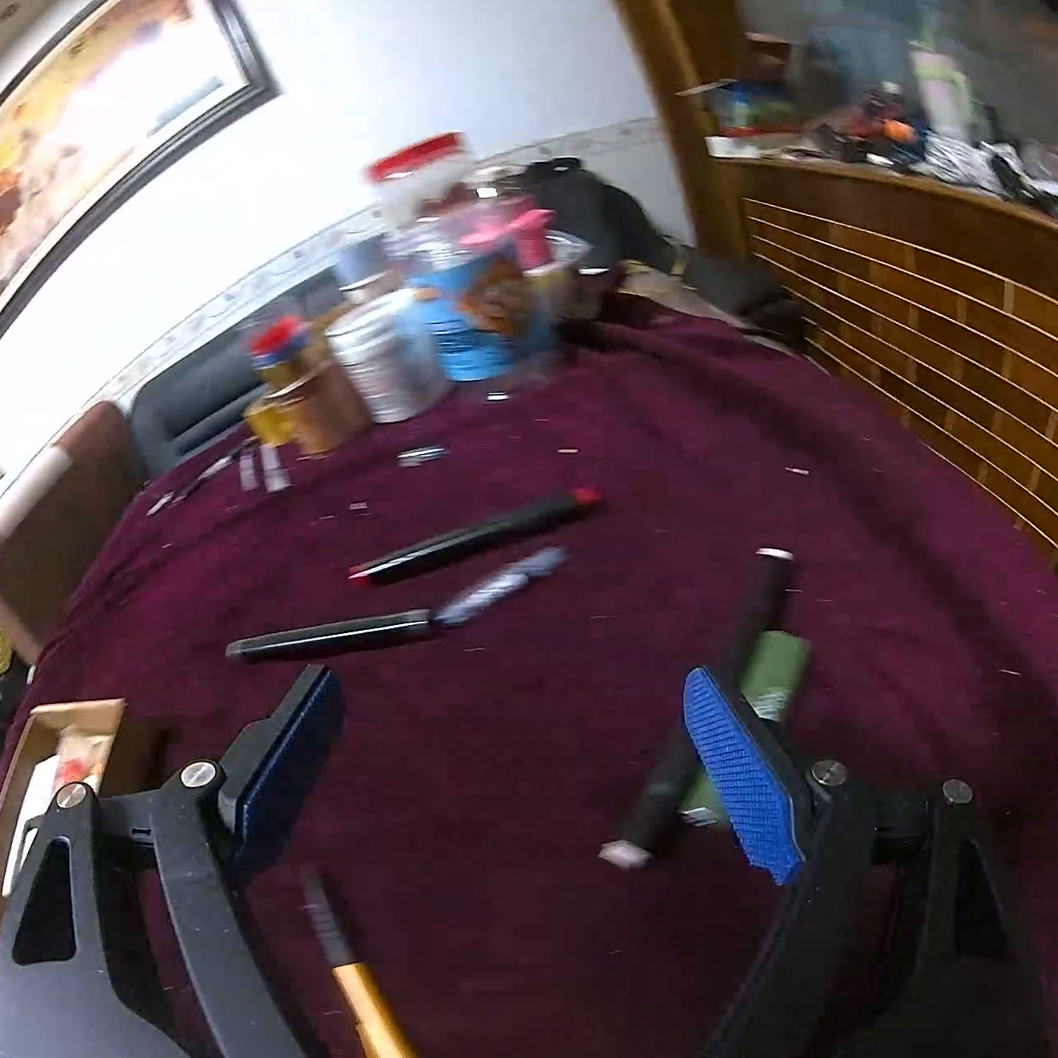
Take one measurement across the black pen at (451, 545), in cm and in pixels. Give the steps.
Physical span ≈ 15.0 cm
Edges: (353, 580), (599, 495)
Span in pixels = √((599 − 353)² + (580 − 495)²) = 260 px
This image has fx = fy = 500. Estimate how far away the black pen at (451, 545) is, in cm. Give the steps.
Distance from the camera = focal length × physical span ÷ span in pixels = 500 × 15.0 ÷ 260 = 28.8 cm
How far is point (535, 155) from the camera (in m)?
1.267
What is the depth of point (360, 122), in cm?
111.8
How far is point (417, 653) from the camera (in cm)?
24.1
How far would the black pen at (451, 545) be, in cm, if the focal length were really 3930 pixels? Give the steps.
Distance from the camera = focal length × physical span ÷ span in pixels = 3930 × 15.0 ÷ 260 = 226.7 cm
